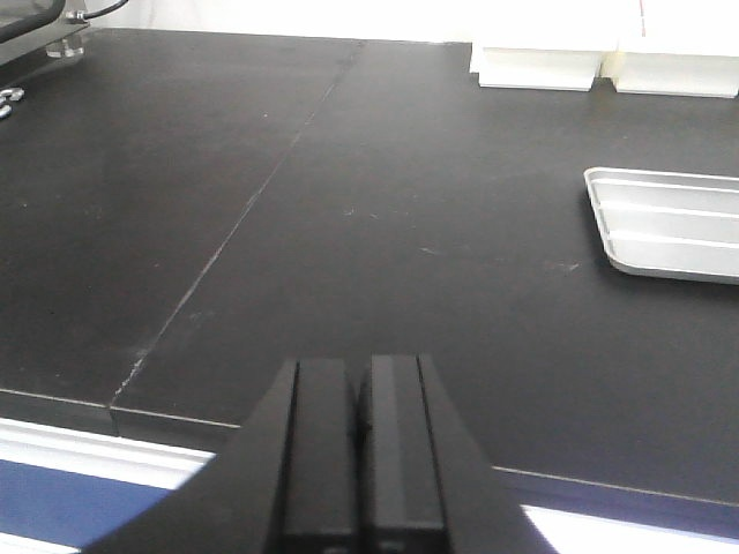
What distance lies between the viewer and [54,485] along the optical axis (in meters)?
0.35

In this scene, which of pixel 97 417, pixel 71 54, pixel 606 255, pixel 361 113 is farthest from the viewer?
pixel 71 54

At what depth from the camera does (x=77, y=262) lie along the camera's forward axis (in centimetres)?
40.6

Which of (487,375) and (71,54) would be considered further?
(71,54)

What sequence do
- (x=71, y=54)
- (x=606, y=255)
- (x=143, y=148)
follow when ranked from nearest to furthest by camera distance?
(x=606, y=255), (x=143, y=148), (x=71, y=54)

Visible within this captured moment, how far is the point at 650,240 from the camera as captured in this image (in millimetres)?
411

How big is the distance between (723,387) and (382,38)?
730 mm

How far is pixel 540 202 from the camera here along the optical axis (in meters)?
0.46

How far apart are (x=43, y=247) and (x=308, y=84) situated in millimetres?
397

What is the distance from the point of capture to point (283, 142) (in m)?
0.57

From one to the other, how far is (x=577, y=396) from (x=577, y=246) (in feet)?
0.47

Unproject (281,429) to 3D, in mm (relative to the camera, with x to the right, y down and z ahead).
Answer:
(-12, 28, 89)

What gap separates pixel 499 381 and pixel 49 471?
0.27 metres

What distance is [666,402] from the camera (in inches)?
11.64

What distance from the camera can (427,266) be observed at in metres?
0.39

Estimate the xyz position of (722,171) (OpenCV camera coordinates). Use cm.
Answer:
(32.1, -7.1, 50.4)

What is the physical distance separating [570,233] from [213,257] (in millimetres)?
261

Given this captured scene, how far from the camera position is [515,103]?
0.65 meters

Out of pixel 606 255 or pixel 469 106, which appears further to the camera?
pixel 469 106

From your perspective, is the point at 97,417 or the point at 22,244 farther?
the point at 22,244

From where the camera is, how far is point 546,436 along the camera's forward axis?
11.03 inches

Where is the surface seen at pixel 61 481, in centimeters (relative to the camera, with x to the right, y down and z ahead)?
(-17.6, 13.8, 34.5)

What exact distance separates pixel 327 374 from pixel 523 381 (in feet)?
0.75
